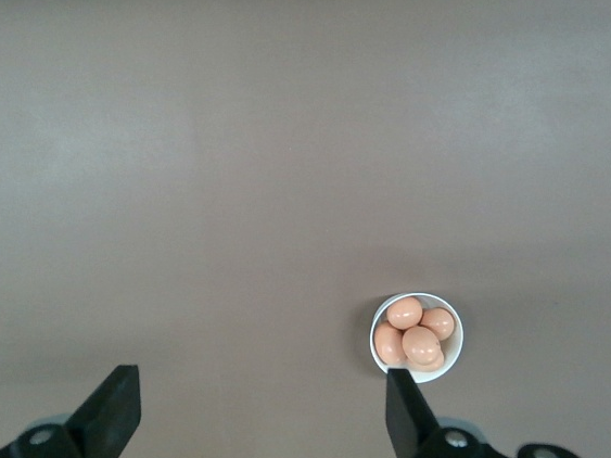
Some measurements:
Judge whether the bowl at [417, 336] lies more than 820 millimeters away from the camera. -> Nope
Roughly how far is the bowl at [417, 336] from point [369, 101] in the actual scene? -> 302 millimeters
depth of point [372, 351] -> 545 millimeters
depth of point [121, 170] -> 542 millimeters
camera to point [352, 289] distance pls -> 570 millimeters
